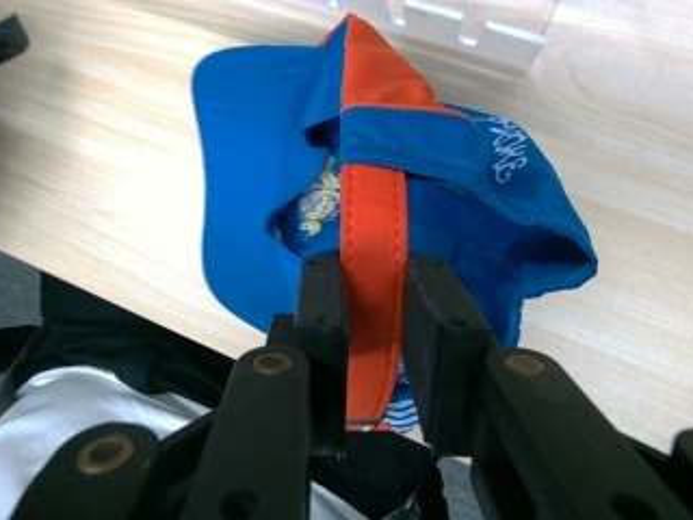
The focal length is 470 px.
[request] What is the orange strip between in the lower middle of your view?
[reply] The orange strip is between the two black jaws of my gripper.
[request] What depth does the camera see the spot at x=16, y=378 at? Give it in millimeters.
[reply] It's about 463 millimetres away.
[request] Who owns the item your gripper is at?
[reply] I can't tell from the photo.
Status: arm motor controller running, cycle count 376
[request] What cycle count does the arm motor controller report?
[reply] The reported cycle count is 376.
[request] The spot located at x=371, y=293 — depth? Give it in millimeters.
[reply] About 114 millimetres.
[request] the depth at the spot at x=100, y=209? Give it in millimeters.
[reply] 356 millimetres.
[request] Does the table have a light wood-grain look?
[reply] Yes, the table has a pale wood-grain surface.
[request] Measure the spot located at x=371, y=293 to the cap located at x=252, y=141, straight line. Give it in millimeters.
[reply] 219 millimetres
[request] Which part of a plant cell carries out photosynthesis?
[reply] The chloroplast.
